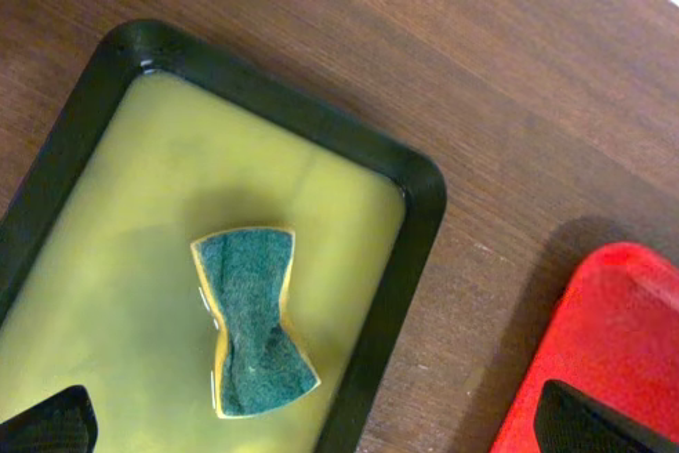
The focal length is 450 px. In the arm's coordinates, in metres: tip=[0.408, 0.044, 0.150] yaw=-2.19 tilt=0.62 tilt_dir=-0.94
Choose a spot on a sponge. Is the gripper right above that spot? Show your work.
Sponge: pixel (251, 321)
Going straight down, the gripper lands at: (260, 351)
Gap right in the image ~ -0.004 m
Gap up in the image ~ 0.014 m
Image right, in the arm's axes = (cos(yaw), sin(yaw)) = (cos(-2.19), sin(-2.19)) = (-0.580, -0.814)
Image up, in the arm's axes = (-sin(yaw), cos(yaw)) = (0.814, -0.580)
Move = gap right * image right + gap up * image up = -0.004 * (-0.580, -0.814) + 0.014 * (0.814, -0.580) = (0.014, -0.005) m
New position = tip + move = (0.408, 0.044) + (0.014, -0.005) = (0.422, 0.039) m
Length of the move = sqrt(0.014**2 + (-0.005)**2) = 0.015 m
Lined up (within 0.02 m)? 0.015 < 0.02, so yes
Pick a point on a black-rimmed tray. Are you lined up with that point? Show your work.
Black-rimmed tray: pixel (414, 221)
Going straight down, the gripper lands at: (260, 351)
Gap right in the image ~ 0.088 m
Gap up in the image ~ 0.070 m
Image right, in the arm's axes = (cos(yaw), sin(yaw)) = (cos(-2.19), sin(-2.19)) = (-0.580, -0.814)
Image up, in the arm's axes = (-sin(yaw), cos(yaw)) = (0.814, -0.580)
Move = gap right * image right + gap up * image up = 0.088 * (-0.580, -0.814) + 0.070 * (0.814, -0.580) = (0.006, -0.112) m
New position = tip + move = (0.408, 0.044) + (0.006, -0.112) = (0.414, -0.068) m
Length of the move = sqrt(0.006**2 + (-0.112)**2) = 0.112 m
Lined up (within 0.02 m)? 0.112 >= 0.02, so no
